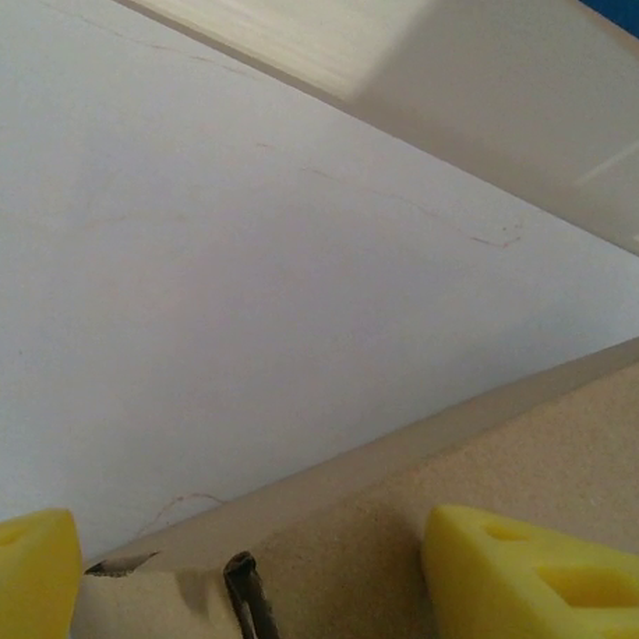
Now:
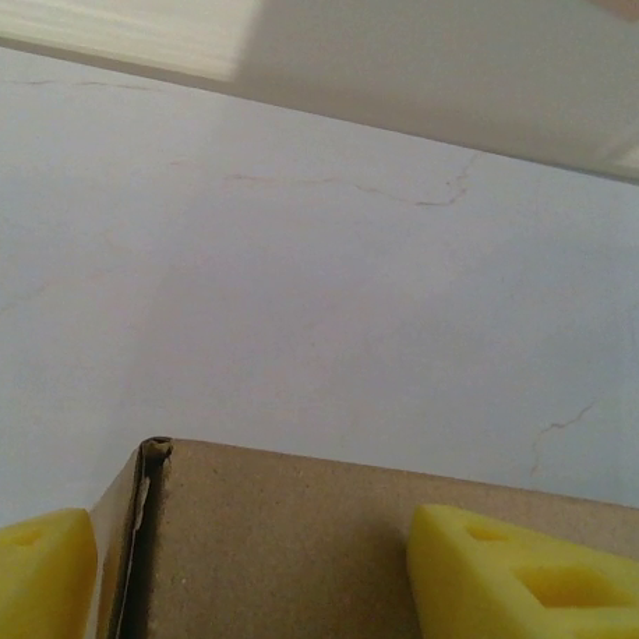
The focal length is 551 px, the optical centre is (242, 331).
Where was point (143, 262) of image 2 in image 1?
[215, 220]
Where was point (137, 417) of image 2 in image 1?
[182, 350]
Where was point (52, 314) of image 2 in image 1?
[126, 241]
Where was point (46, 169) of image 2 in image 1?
[148, 119]
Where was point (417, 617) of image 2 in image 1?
on the gripper
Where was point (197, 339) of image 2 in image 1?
[249, 299]
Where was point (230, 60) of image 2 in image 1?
[329, 69]
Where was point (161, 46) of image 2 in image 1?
[270, 42]
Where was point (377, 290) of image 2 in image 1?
[420, 303]
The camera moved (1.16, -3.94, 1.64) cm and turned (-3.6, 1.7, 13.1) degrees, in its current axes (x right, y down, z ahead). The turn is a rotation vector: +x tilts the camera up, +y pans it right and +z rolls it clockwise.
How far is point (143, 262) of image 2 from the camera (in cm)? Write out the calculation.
Match in image 1: (215, 220)
Lens distortion: small
With the camera's turn undone = (215, 220) rotated by (3.6, -1.7, -13.1) degrees = (169, 195)
Shift in y = 195 - 262 = -67 px
Pixels from centre = 195 - 331 = -136 px
Depth = (focal length * move down - pixels from centre * move ahead) / shift = (551 * (-3.94) - (-136) * 1.64) / (-67) = (-2170.94 - (-223.04)) / (-67) = -1947.9 / (-67) = 29.1 cm
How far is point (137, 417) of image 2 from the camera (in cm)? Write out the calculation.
Match in image 1: (182, 350)
Lens distortion: small
With the camera's turn undone = (182, 350) rotated by (3.6, -1.7, -13.1) degrees = (168, 331)
Shift in y = 331 - 417 = -86 px
Pixels from centre = 331 - 331 = 0 px
Depth = (focal length * move down - pixels from centre * move ahead) / shift = (551 * (-3.94) - 0 * 1.64) / (-86) = (-2170.94 - 0) / (-86) = -2170.94 / (-86) = 25.2 cm
